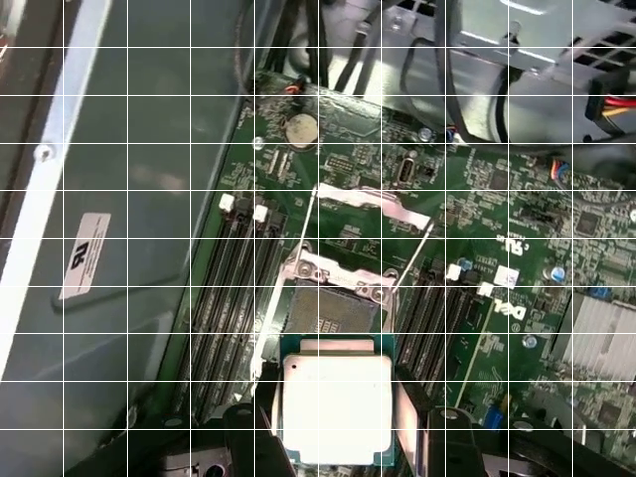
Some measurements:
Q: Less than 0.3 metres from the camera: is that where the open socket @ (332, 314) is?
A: Yes
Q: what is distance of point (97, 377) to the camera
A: 0.182 metres
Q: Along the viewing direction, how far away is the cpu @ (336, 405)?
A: 0.148 metres
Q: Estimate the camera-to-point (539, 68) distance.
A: 0.164 metres
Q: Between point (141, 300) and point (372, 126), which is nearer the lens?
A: Point (141, 300)
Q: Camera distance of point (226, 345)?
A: 0.247 metres
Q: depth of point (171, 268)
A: 0.220 metres
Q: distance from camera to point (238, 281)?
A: 0.241 metres
